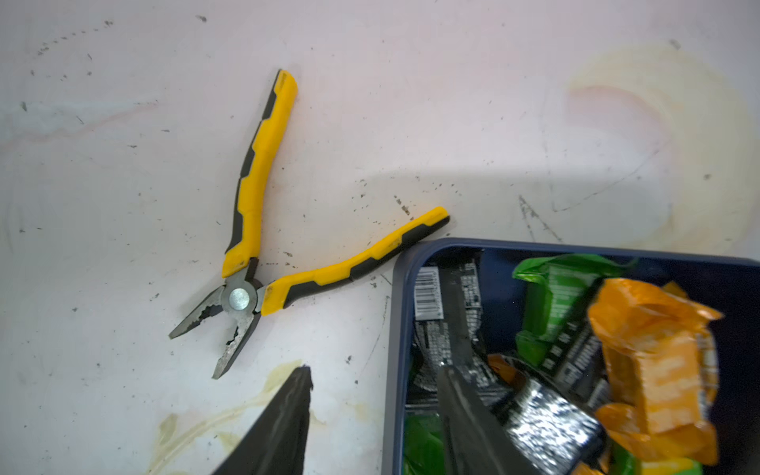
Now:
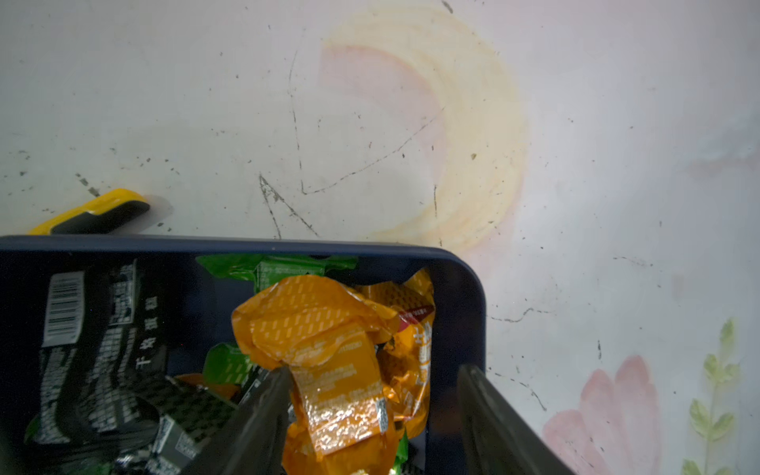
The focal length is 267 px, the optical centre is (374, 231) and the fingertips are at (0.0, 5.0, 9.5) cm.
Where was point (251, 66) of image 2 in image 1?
[510, 109]
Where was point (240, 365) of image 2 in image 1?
[539, 350]
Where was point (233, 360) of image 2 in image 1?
[532, 345]
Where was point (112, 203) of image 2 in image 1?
[438, 217]
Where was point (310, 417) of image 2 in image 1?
[649, 398]
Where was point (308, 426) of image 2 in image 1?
[647, 405]
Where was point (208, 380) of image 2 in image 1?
[528, 359]
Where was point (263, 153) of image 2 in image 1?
[521, 178]
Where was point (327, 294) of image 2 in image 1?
[651, 295]
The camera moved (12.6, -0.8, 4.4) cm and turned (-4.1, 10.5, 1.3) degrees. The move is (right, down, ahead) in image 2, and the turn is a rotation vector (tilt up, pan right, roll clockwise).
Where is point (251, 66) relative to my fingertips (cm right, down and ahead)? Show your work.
Same point in image 1: (510, 109)
Lens distortion: small
Without the rotation = (510, 109) rotated by (4.1, -10.5, -1.3) degrees = (454, 92)
Disparity in x = 454 - 251 = 203 px
Pixels from centre = 454 - 374 = 80 px
Depth = (focal length * move right - pixels from centre * move ahead) / disparity = (267 * 12.6 - 80 * 4.4) / 203 = (3364.2 - 352) / 203 = 3012.2 / 203 = 14.8 cm
Right of the camera ≈ -6.9 cm
Down from the camera ≈ -8.6 cm
From the fingertips = (right, down, depth) - fingertips = (-6.9, -8.6, 14.8) - (0.0, 5.0, 9.5) = (-6.9, -13.6, 5.3) cm
If I closed now, would that point be between the fingertips? no
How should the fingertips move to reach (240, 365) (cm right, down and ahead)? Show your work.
Same point in image 1: (539, 350)
Lens distortion: small
Without the rotation = (539, 350) rotated by (4.1, -10.5, -1.3) degrees = (476, 316)
Disparity in x = 476 - 240 = 236 px
Pixels from centre = 476 - 374 = 102 px
Depth = (focal length * move right - pixels from centre * move ahead) / disparity = (267 * 12.6 - 102 * 4.4) / 236 = (3364.2 - 448.8) / 236 = 2915.4 / 236 = 12.4 cm
Right of the camera ≈ -6.3 cm
Down from the camera ≈ 5.8 cm
From the fingertips = (right, down, depth) - fingertips = (-6.3, 5.8, 12.4) - (0.0, 5.0, 9.5) = (-6.3, 0.8, 2.9) cm
If I closed now, would that point be between the fingertips? no
